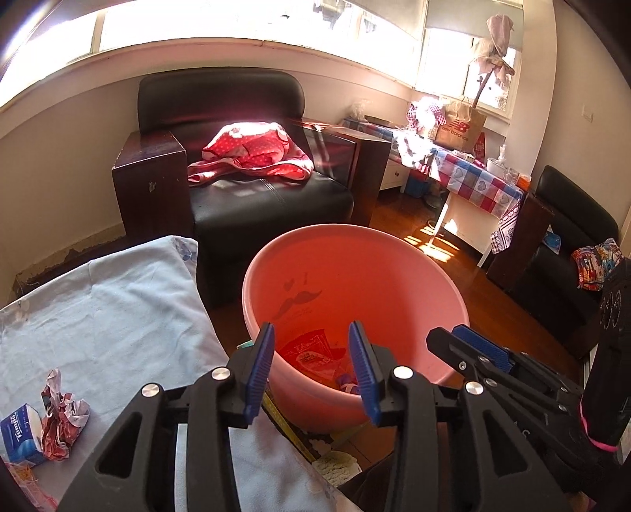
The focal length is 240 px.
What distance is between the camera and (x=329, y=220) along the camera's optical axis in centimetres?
82.3

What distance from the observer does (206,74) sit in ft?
2.397

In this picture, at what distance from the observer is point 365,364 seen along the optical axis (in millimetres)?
86

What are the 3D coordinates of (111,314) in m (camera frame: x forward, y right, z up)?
(0.195, -0.221, -0.052)

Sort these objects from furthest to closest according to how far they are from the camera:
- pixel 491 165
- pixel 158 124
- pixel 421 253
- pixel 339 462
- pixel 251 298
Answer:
pixel 491 165 → pixel 158 124 → pixel 339 462 → pixel 421 253 → pixel 251 298

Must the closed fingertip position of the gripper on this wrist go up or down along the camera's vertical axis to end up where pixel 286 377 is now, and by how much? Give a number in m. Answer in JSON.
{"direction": "down", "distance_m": 0.039}

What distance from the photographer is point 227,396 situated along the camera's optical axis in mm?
70

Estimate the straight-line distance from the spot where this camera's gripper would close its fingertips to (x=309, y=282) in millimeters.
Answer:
209

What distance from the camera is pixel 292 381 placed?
15.0 cm

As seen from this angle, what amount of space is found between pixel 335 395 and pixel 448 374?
94 millimetres

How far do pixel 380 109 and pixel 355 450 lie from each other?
7.160ft

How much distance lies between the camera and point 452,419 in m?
0.061

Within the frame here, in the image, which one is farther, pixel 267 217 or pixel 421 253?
pixel 267 217

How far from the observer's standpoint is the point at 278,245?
259 mm

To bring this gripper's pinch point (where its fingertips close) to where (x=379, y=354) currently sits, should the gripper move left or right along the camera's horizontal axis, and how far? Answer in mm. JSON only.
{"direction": "right", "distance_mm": 27}

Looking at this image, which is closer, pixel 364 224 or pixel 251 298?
pixel 251 298

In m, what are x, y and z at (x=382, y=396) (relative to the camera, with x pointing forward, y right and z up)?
(0.069, 0.022, -0.042)

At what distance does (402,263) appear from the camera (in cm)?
29.7

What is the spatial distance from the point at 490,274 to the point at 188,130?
165.6 cm

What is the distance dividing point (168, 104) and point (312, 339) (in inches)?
40.06

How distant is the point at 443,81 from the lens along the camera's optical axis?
1441mm

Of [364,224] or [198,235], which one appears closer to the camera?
[198,235]

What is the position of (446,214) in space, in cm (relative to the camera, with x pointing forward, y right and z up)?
(131.2, 81.7, 32.5)

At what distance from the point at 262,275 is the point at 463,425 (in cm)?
21.9

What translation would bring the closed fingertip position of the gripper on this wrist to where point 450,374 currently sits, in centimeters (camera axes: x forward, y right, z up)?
(2.6, 10.9, -5.0)

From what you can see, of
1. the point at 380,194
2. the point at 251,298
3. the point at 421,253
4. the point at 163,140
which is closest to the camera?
the point at 251,298

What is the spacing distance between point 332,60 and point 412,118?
2.185ft
